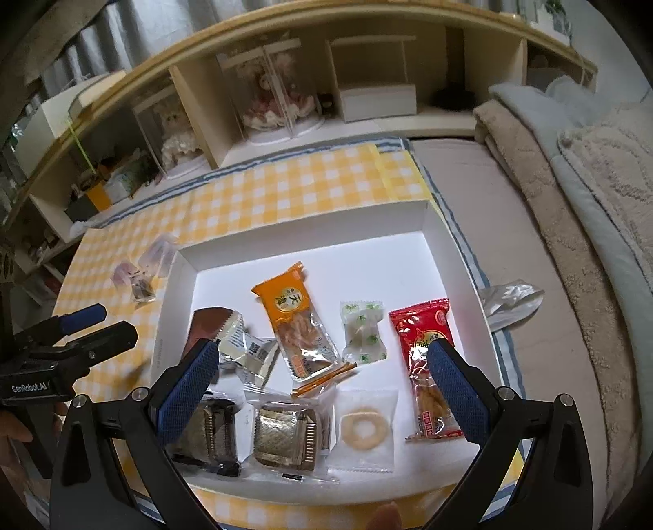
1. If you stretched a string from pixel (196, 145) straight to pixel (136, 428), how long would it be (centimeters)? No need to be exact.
Around 57cm
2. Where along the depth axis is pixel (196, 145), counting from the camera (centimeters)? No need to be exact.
Around 47cm
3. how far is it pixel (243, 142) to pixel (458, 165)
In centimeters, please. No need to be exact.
Around 45cm
